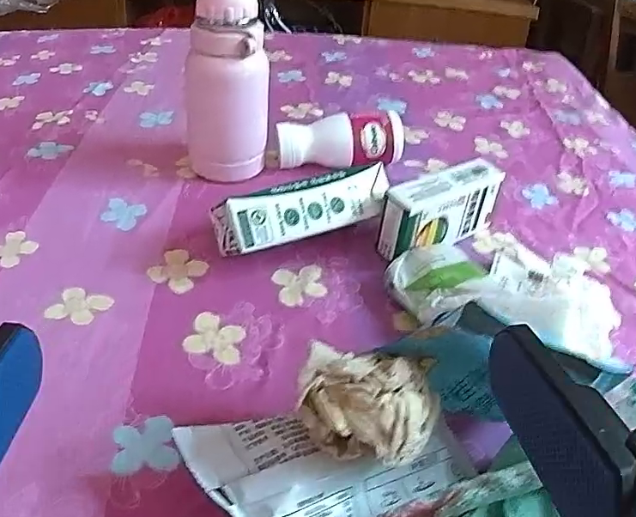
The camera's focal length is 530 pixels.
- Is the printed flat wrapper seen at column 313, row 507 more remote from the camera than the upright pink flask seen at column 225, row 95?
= No.
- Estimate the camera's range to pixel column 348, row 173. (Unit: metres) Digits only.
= 0.36
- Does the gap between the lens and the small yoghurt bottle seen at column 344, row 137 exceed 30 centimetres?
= Yes.
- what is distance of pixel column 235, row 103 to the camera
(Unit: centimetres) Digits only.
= 39
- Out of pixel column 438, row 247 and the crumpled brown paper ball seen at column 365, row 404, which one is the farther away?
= pixel column 438, row 247
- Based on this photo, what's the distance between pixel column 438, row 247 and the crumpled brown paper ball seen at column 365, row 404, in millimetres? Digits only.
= 189
